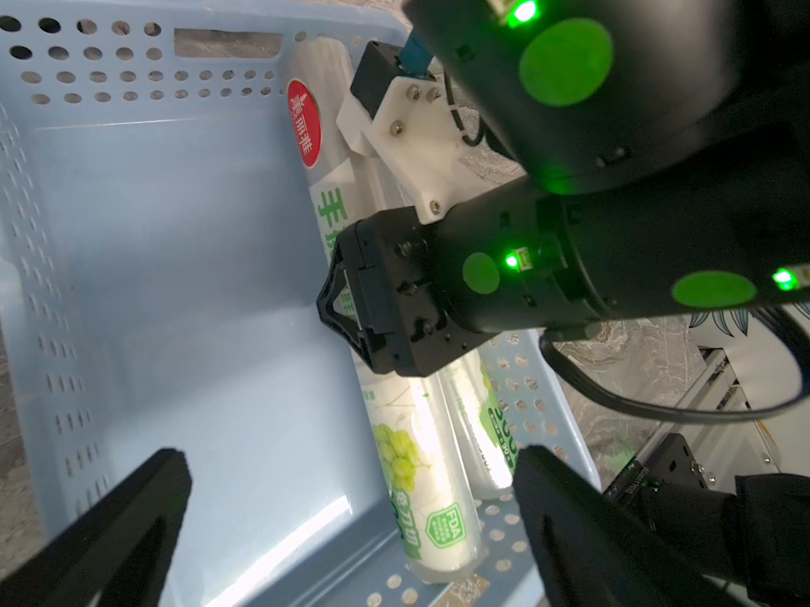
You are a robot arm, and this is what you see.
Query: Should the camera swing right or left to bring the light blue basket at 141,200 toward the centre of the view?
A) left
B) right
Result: A
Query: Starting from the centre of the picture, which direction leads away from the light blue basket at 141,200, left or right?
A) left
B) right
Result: B
